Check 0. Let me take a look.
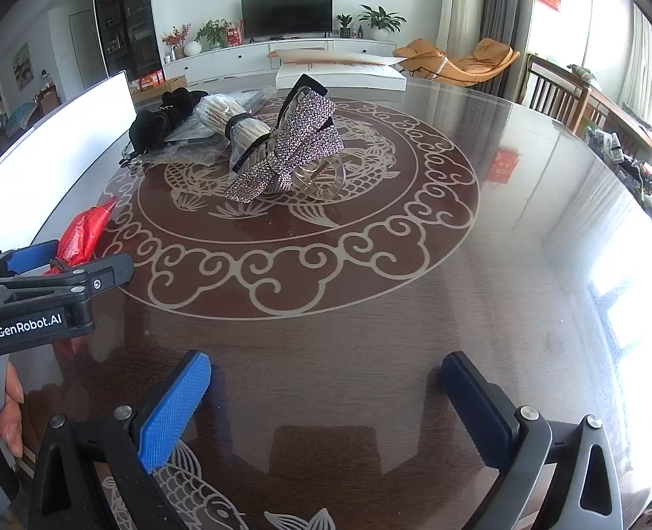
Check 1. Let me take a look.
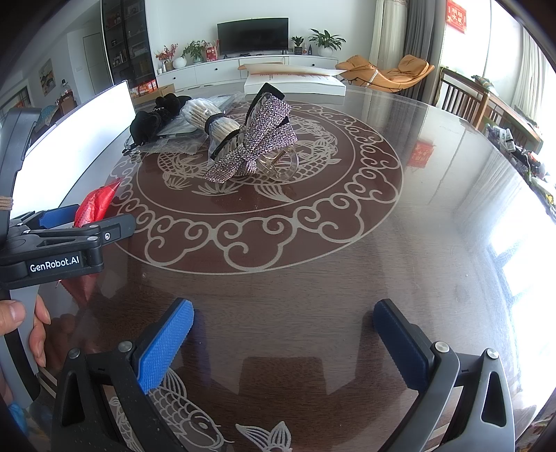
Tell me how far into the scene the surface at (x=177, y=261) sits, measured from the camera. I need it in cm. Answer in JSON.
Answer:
{"value_cm": 13.5}
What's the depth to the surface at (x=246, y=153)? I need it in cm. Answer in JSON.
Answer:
{"value_cm": 14.4}
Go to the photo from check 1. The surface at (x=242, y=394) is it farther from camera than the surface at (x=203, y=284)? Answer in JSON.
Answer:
{"value": false}
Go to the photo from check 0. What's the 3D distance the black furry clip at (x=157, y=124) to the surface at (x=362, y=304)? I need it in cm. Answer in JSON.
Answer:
{"value_cm": 26.3}
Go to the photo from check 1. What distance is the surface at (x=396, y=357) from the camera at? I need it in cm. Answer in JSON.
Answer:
{"value_cm": 7.6}
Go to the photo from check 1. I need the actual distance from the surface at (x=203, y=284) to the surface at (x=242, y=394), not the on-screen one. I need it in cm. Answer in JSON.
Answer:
{"value_cm": 7.0}
